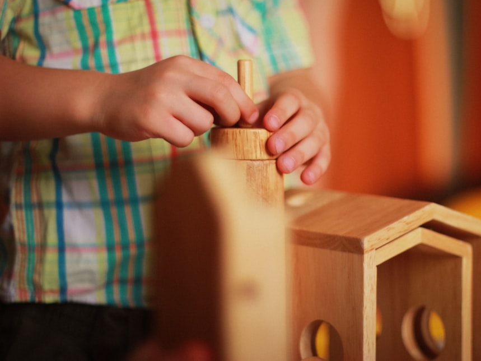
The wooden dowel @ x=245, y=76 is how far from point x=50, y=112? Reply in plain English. ~13.5 cm
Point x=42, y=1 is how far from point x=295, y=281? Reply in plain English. ~29.1 cm
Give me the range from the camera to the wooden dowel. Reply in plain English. Maybe 61.3 cm.
